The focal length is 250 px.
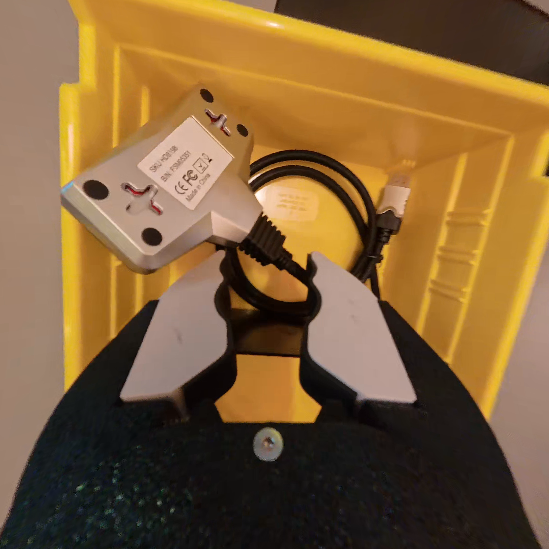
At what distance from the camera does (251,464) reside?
4.6cm

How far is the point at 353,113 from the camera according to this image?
0.443ft

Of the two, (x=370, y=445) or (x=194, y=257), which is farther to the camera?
(x=194, y=257)

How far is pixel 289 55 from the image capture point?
3.96 inches

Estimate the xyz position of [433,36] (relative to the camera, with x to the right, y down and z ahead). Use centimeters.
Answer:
(12.2, -18.3, 19.2)

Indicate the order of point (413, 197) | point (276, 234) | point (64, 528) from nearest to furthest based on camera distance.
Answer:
point (64, 528), point (276, 234), point (413, 197)

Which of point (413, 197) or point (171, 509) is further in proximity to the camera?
point (413, 197)

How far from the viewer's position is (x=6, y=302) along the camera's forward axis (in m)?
0.187

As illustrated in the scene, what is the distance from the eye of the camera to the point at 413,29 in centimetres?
18.9

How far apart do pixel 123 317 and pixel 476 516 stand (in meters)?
0.151

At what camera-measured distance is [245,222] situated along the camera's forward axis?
0.117 metres

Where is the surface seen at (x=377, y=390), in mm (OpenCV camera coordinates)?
(26, 29, 64)

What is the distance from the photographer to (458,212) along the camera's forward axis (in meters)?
0.162

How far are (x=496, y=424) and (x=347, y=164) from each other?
1.072 feet

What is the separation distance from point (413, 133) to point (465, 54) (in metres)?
0.126

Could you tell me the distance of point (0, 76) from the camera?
0.159 m

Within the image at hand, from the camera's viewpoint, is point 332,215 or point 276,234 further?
point 332,215

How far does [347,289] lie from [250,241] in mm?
53

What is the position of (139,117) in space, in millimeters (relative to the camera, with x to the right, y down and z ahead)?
(-70, -82, 127)

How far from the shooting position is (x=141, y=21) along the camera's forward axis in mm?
90

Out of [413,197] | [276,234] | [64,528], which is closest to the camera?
[64,528]

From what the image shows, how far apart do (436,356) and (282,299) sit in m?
0.147

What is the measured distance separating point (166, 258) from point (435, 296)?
17.3cm
